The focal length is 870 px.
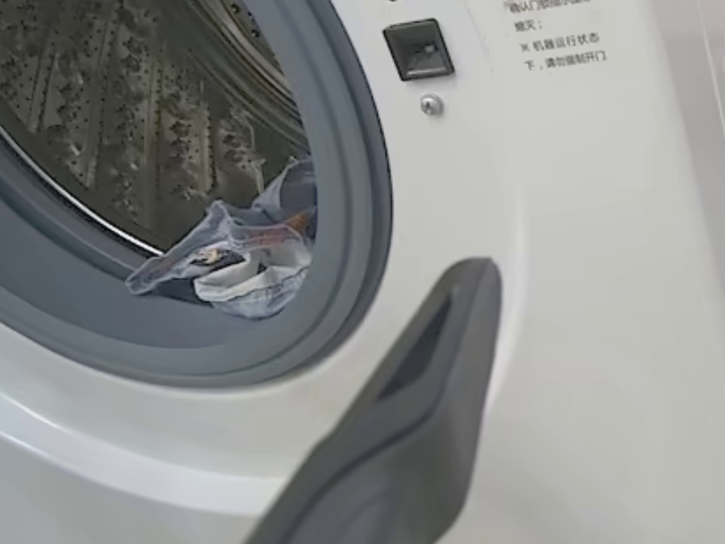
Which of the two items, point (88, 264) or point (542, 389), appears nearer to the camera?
point (542, 389)

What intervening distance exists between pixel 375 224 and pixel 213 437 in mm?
207

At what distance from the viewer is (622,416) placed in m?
0.351

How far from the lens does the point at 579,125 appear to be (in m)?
0.274

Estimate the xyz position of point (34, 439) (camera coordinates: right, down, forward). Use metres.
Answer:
(-0.177, 0.091, 0.586)

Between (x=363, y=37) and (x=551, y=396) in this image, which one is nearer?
(x=363, y=37)

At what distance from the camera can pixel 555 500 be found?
1.329 ft

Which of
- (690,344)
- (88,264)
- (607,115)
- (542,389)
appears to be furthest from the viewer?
(88,264)

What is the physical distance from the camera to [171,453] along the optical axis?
1.826 feet

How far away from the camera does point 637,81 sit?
0.254 metres

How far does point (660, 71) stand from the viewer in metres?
0.250

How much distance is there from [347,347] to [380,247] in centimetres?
7.2

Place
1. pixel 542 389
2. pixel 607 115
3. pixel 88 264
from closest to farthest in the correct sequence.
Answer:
pixel 607 115 < pixel 542 389 < pixel 88 264

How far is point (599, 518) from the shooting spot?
40.0cm

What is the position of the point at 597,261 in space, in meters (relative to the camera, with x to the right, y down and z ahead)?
(0.082, -0.002, 0.307)

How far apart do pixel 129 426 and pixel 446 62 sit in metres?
0.336

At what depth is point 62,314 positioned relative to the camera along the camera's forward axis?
0.527 m

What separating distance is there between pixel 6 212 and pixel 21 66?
10.8 centimetres

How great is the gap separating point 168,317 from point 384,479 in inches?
17.88

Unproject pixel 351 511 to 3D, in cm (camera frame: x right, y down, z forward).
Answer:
(0.0, 1.9, 7.7)

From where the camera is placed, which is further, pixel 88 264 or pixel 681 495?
pixel 88 264

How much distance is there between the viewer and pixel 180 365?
19.95 inches

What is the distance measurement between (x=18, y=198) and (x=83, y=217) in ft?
0.116
